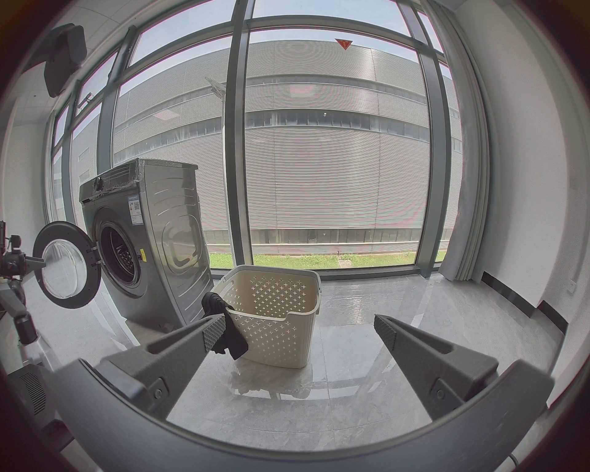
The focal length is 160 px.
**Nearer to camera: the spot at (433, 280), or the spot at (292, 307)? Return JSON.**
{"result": "spot at (292, 307)"}

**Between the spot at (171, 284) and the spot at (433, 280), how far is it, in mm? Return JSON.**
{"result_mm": 1778}

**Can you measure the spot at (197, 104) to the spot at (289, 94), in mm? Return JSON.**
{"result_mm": 661}

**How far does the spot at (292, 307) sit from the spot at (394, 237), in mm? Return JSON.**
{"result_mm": 969}

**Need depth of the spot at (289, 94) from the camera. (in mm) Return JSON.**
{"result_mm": 808}

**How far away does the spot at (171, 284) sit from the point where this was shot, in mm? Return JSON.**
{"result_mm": 569}

